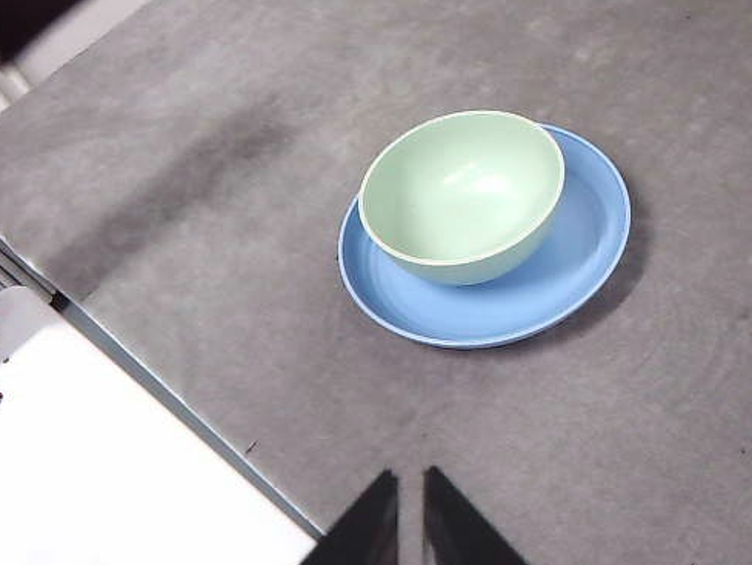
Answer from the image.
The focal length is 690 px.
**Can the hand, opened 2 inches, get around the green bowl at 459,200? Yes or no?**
No

